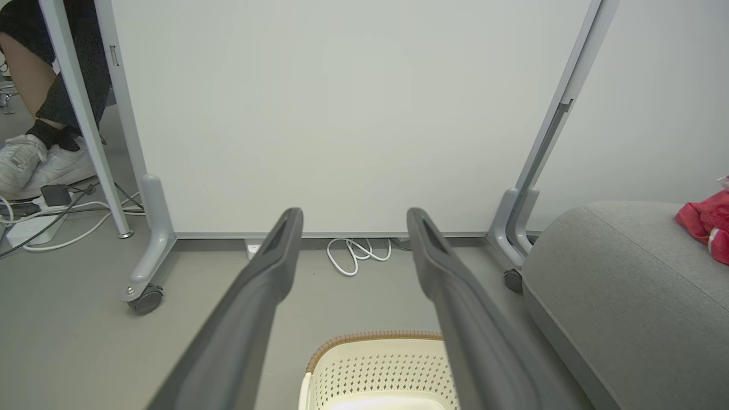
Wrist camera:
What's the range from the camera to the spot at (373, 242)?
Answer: 87.6 centimetres
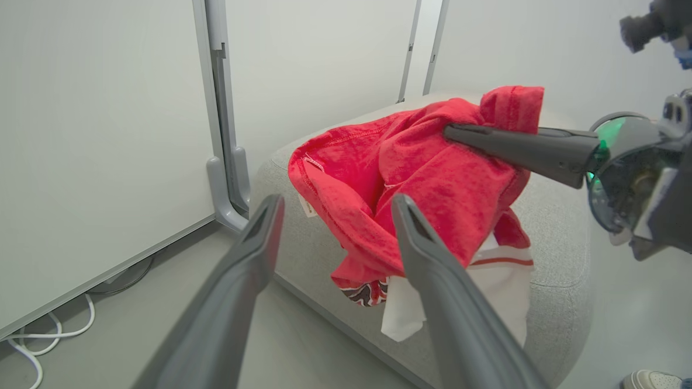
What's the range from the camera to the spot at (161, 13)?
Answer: 48.3 centimetres
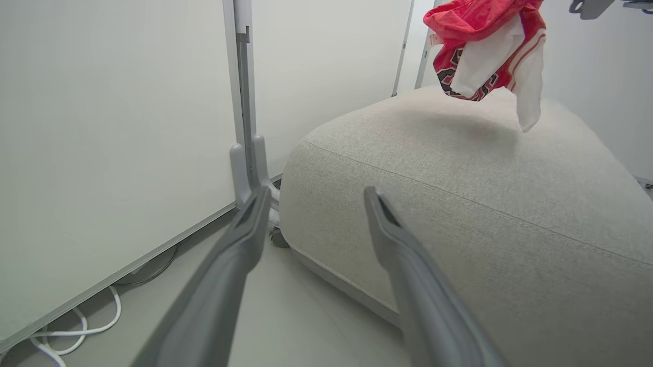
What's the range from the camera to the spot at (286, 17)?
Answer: 60.5 centimetres
